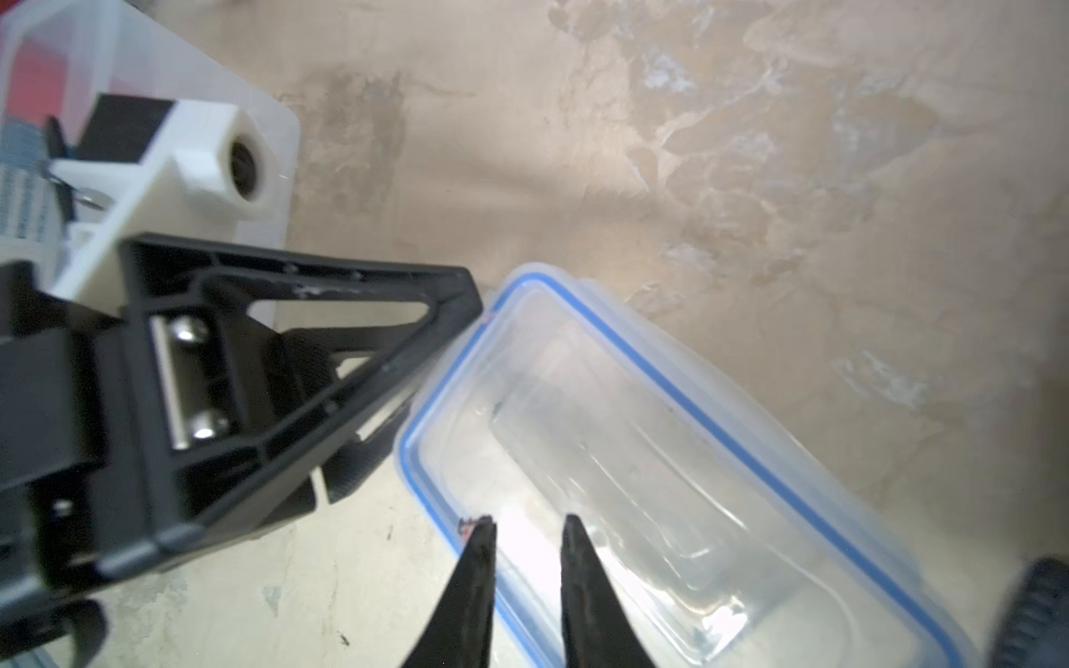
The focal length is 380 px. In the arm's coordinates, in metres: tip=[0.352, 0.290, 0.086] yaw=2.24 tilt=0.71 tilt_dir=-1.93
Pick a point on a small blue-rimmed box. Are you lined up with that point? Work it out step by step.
Small blue-rimmed box: at (637, 463)
Spot straight below the gripper: (598, 482)
Gap right in the picture: about 0.016 m
Gap up in the picture: about 0.009 m
Picture right, in the arm's axes = (cos(yaw), sin(yaw)) = (cos(2.24), sin(2.24)) = (-0.620, 0.784)
Picture up, in the arm's axes = (-sin(yaw), cos(yaw)) = (-0.784, -0.620)
Move = gap right * picture right + gap up * picture up = 0.016 * (-0.620, 0.784) + 0.009 * (-0.784, -0.620) = (-0.017, 0.007) m
Target = tip + move = (0.352, 0.290) + (-0.017, 0.007) = (0.335, 0.297) m
Distance to move = sqrt((-0.017)^2 + 0.007^2) = 0.018 m
Lined up (within 0.02 m)? 0.018 < 0.02, so yes
